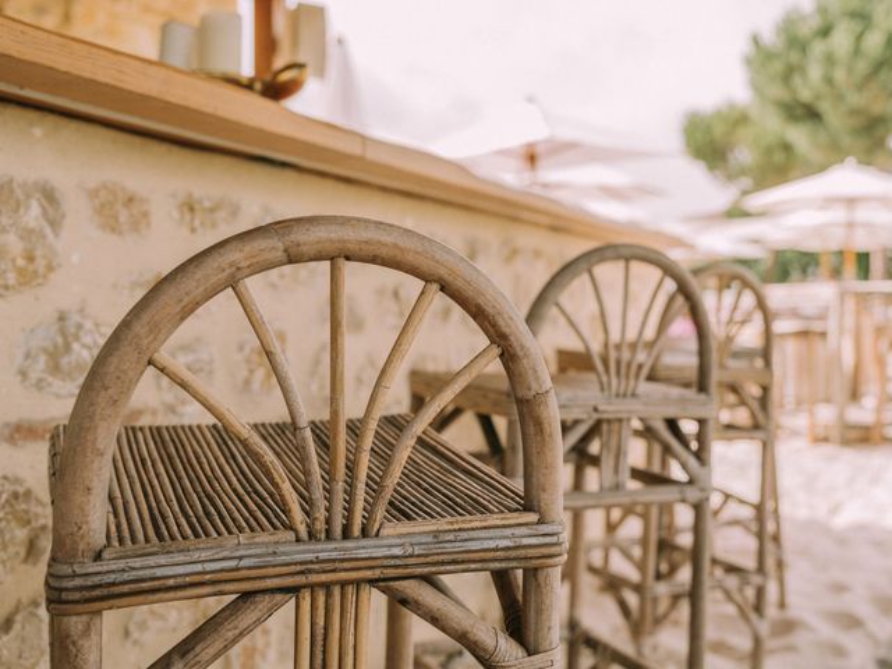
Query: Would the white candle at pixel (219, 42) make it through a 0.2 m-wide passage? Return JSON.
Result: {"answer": true}
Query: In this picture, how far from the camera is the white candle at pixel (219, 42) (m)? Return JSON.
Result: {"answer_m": 2.41}
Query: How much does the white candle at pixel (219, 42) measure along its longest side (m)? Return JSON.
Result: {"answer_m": 0.14}
